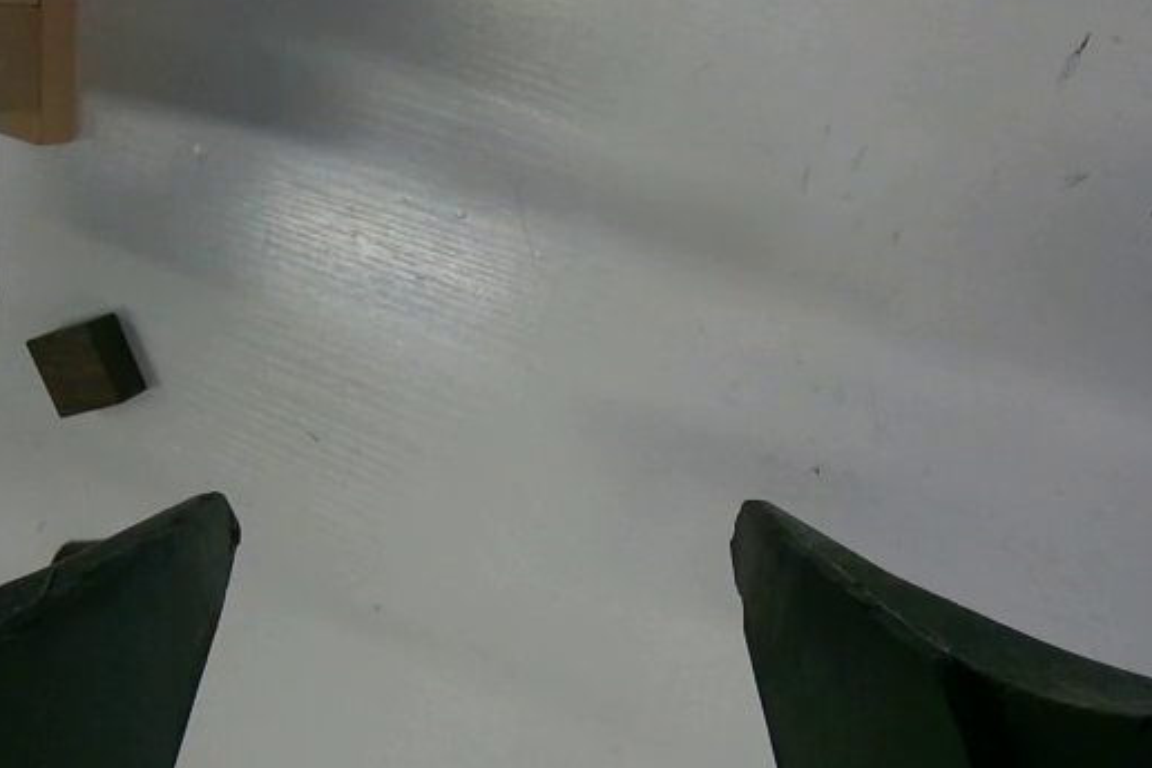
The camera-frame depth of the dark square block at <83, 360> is 300 mm.
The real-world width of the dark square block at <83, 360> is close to 33 mm.
